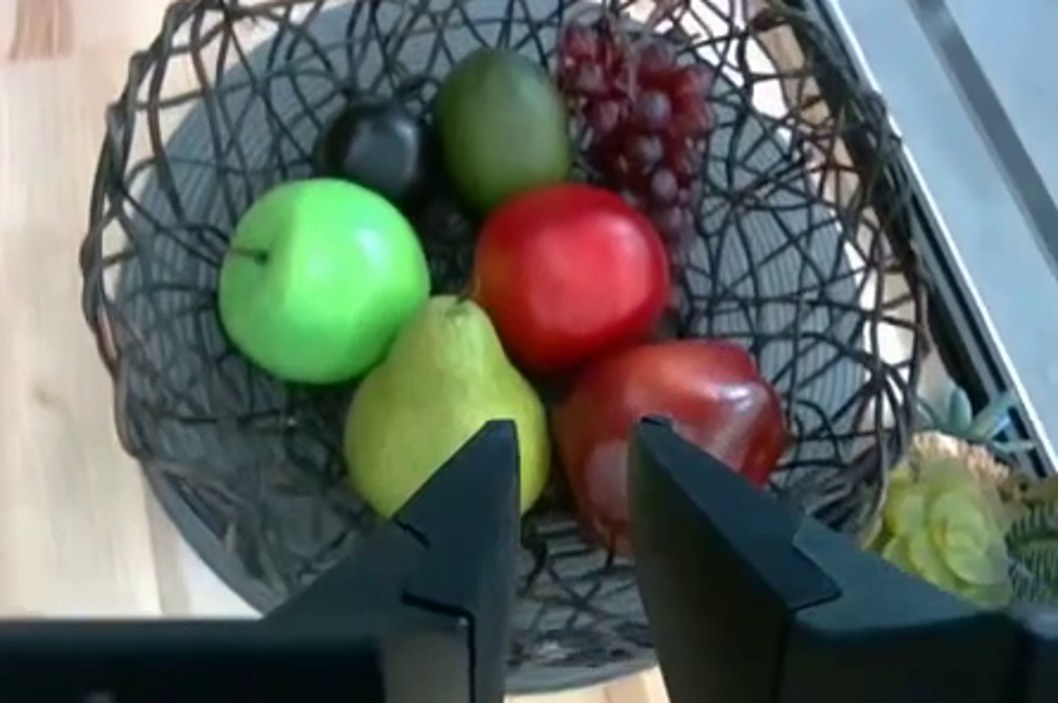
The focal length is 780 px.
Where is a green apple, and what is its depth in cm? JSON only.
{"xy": [322, 274], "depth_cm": 28.1}
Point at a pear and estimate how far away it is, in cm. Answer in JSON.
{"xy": [443, 385], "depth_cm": 27.4}
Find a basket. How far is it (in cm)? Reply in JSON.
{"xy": [300, 58], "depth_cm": 35.3}
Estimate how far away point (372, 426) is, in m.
0.281
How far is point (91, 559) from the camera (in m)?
0.309
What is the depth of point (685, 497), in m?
0.081
